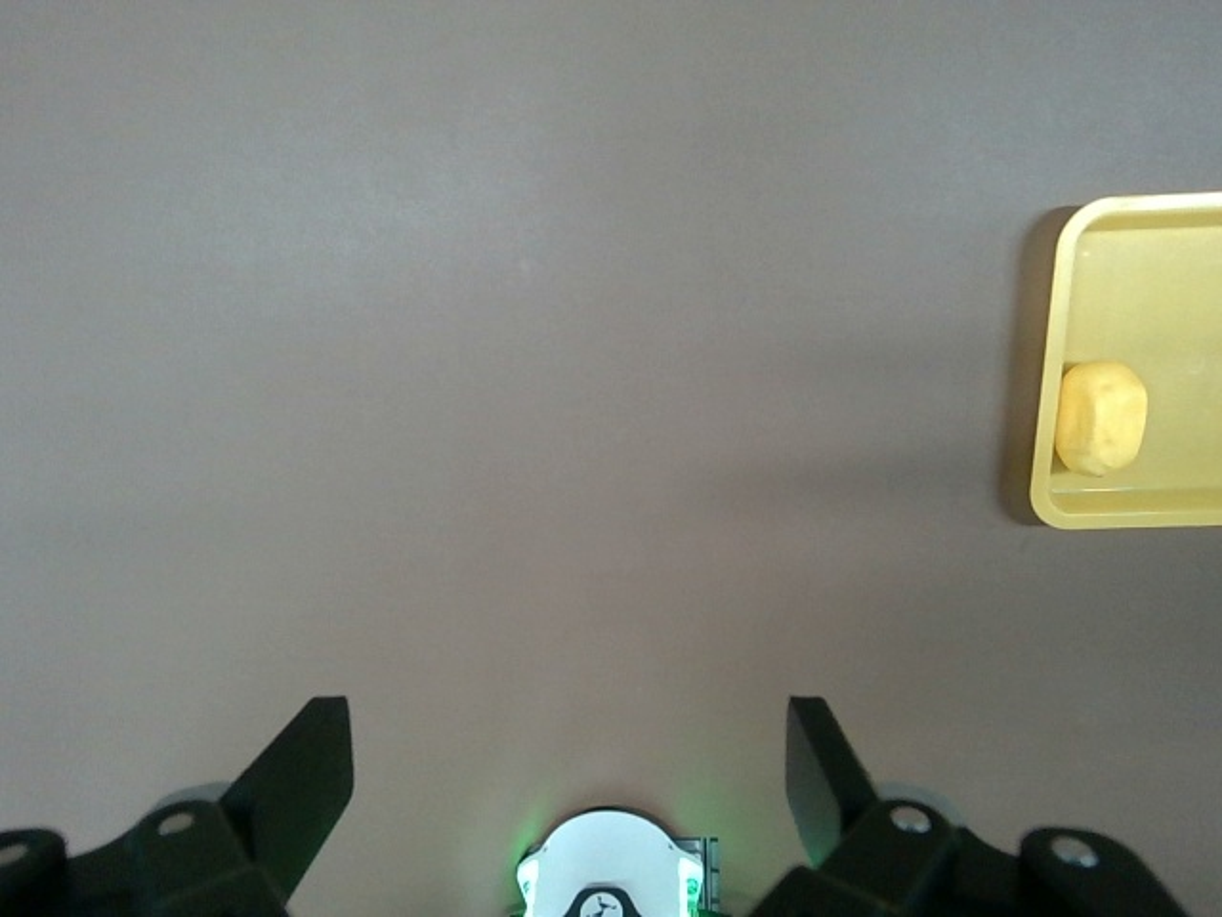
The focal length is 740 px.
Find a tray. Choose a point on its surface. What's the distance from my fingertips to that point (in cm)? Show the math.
Where the fingertips would meet: at (570, 746), depth ≈ 16.4 cm
Tray: at (1138, 258), depth ≈ 58.2 cm
Ahead = object depth − fingertip depth = 58.2 − 16.4 = 41.8 cm
Right of the fingertips ≈ 42.5 cm
Down from the fingertips ≈ -22.7 cm
Straight-line distance = √(ahead² + right² + down²) = √(41.8² + 42.5² + (-22.7)²) = 63.8 cm
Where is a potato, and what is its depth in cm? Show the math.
Pixel: (1104, 402)
Opposite edges: (1094, 475), (1109, 361)
Size in the image = √((1109 − 1094)² + (475 − 361)²) = 115 px
True size ≈ 9.1 cm
Depth = focal length × true size / size in the image = 740 × 9.1 / 115 = 58.6 cm
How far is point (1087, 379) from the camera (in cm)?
58.3
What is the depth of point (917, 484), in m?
0.63
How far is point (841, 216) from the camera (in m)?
0.58
